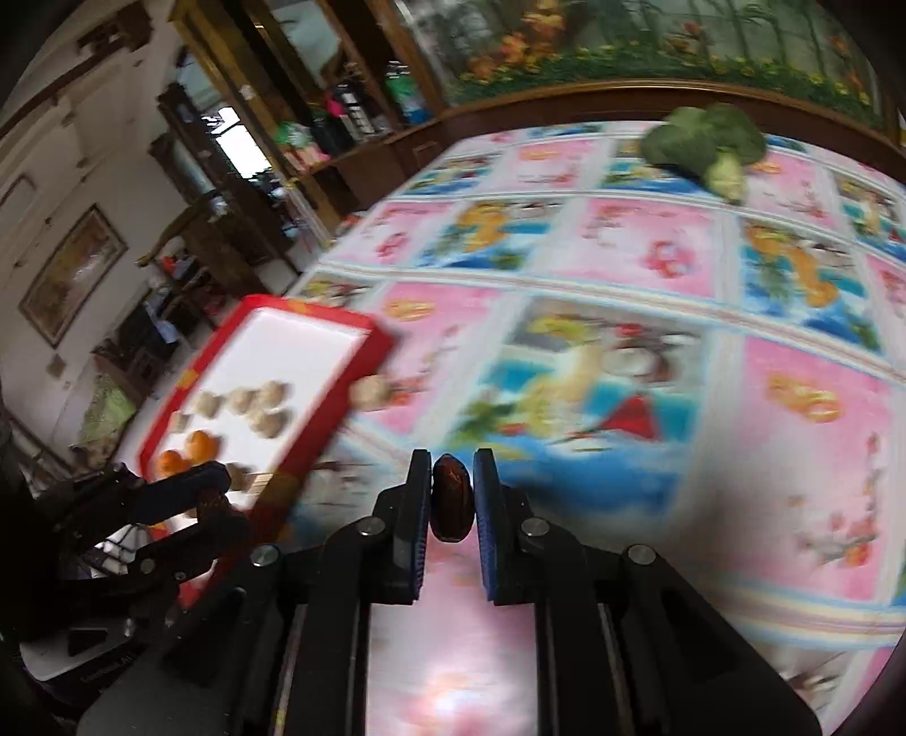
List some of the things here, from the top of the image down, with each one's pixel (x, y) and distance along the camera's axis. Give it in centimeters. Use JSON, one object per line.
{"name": "green plastic bottle", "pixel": [402, 86], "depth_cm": 104.2}
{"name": "red and white tray", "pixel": [319, 351], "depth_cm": 28.8}

